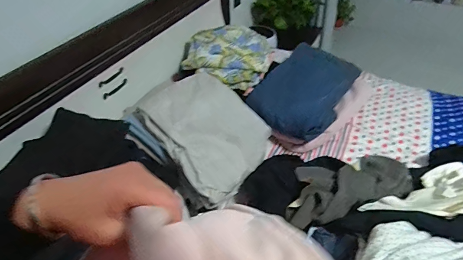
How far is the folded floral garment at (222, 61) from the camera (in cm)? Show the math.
Edge pixels: (190, 39), (268, 70)
Actual span ≈ 32.0 cm
Apparent span = √((268 − 190)² + (70 − 39)²) = 84 px
Focal length ≈ 340 px
Distance = focal length × actual span / apparent span = 340 × 32.0 / 84 = 129.5 cm
